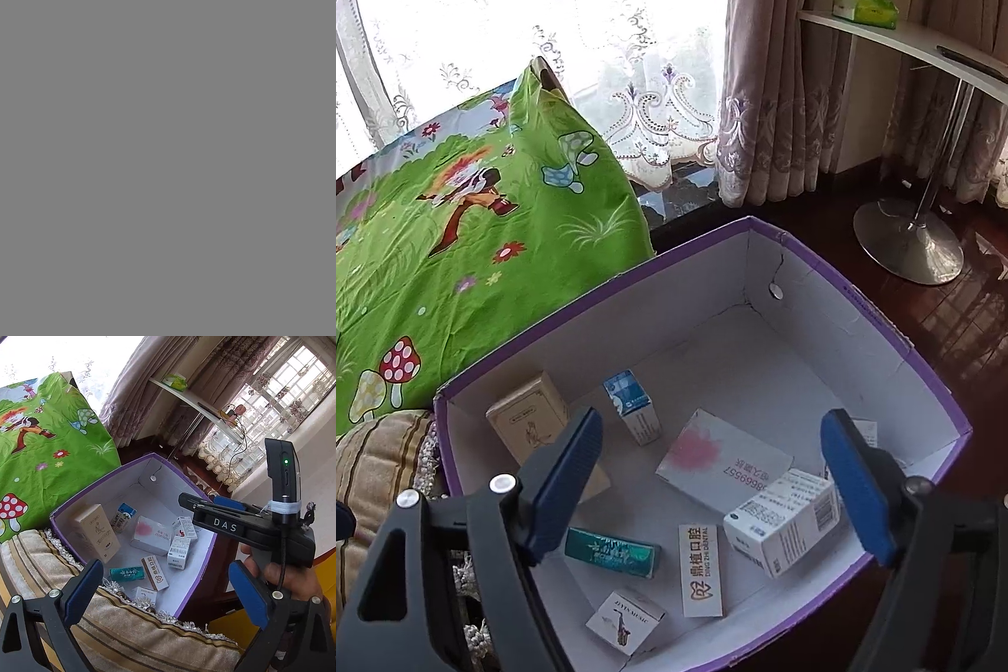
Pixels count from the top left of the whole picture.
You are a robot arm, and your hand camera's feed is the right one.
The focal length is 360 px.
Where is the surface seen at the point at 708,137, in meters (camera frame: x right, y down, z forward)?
(0.101, -0.621, 1.017)

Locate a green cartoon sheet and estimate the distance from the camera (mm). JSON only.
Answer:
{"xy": [442, 243], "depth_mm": 347}

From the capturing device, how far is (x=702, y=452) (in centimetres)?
26.9

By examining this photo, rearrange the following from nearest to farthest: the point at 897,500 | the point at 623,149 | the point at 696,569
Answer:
the point at 897,500, the point at 696,569, the point at 623,149

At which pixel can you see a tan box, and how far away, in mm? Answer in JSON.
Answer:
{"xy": [525, 419], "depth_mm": 240}

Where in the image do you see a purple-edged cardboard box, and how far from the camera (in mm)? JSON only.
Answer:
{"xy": [835, 341], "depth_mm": 279}

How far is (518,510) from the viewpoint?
0.07 meters

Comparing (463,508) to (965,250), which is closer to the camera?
(463,508)

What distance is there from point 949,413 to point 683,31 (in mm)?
947

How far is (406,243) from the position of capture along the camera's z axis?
369mm

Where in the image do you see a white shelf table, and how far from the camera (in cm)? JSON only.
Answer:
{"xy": [943, 60], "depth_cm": 36.9}

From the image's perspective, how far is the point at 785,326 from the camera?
1.108ft

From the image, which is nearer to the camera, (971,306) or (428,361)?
(428,361)

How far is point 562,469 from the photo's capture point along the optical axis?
8.7 centimetres

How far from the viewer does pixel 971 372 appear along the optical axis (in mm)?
805

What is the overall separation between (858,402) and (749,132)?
81.6cm

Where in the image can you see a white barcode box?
(784,522)

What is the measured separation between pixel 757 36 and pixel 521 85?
530mm

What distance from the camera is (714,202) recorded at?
43.09 inches

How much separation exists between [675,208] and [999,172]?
1284mm

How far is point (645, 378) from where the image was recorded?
13.51 inches

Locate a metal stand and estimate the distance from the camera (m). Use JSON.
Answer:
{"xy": [908, 243], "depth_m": 1.004}

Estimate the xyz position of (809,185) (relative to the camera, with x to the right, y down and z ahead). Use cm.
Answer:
(44.1, -49.5, 105.6)
